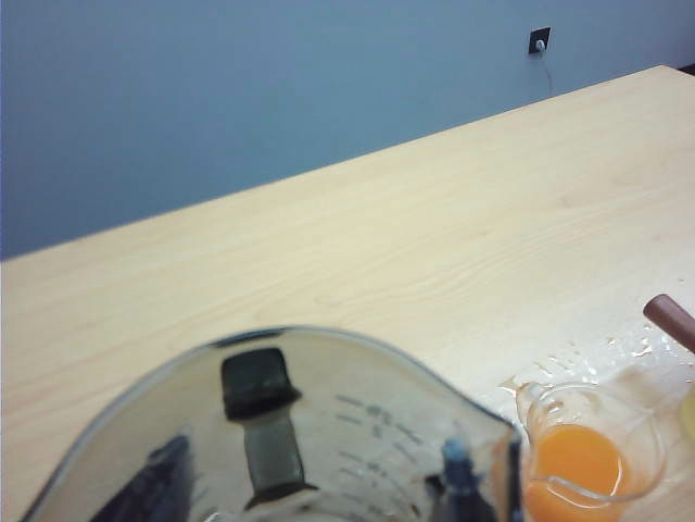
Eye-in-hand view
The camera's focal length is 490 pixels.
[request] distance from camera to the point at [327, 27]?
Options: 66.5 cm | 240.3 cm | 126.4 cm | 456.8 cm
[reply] 126.4 cm
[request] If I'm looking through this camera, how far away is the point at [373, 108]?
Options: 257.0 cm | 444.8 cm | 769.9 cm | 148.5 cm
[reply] 148.5 cm
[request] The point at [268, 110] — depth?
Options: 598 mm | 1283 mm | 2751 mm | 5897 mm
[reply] 1283 mm
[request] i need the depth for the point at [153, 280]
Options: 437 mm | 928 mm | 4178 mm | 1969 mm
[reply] 437 mm
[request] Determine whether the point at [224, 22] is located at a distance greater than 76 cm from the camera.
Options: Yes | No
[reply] Yes
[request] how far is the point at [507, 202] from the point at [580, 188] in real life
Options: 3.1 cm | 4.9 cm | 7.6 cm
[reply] 7.6 cm
